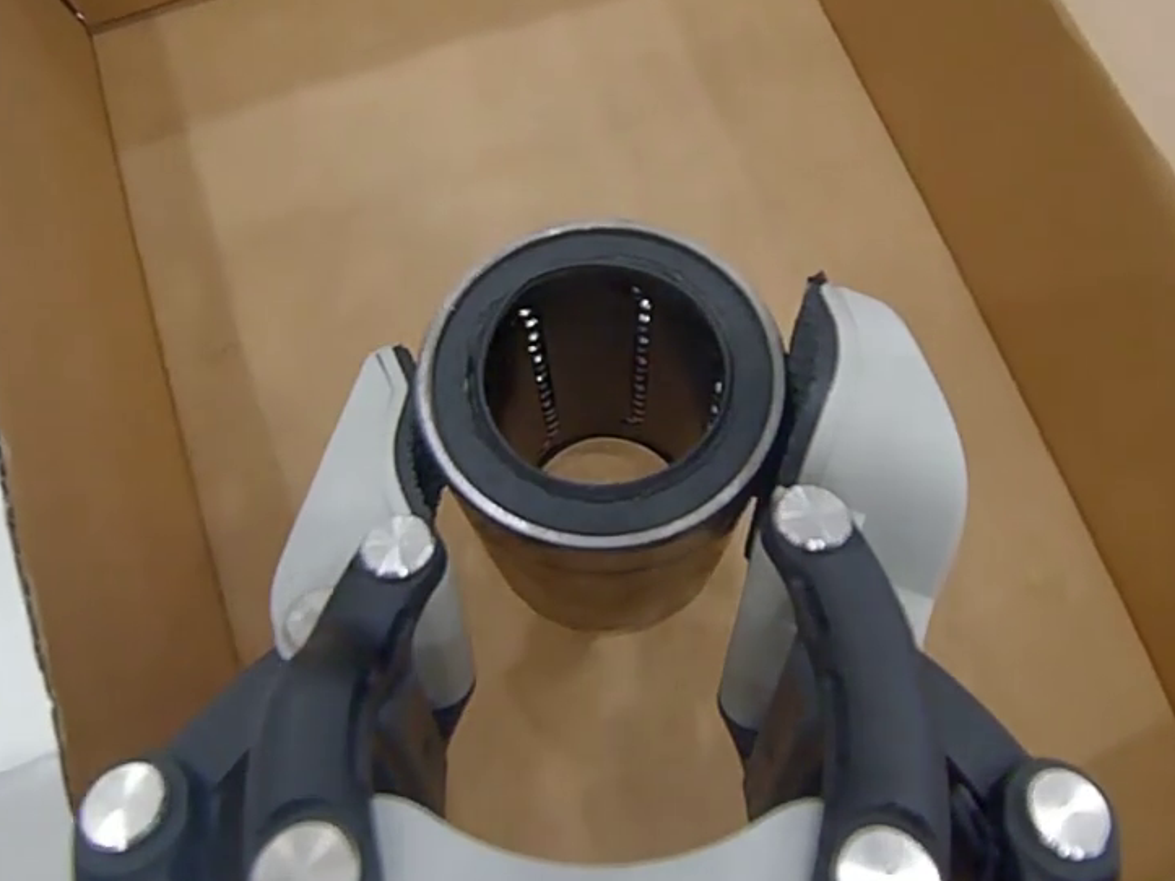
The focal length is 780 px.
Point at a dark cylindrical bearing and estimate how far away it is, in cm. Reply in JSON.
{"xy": [582, 335], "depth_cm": 13.1}
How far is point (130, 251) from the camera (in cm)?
19.0
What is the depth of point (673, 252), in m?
0.118
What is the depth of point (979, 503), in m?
0.191
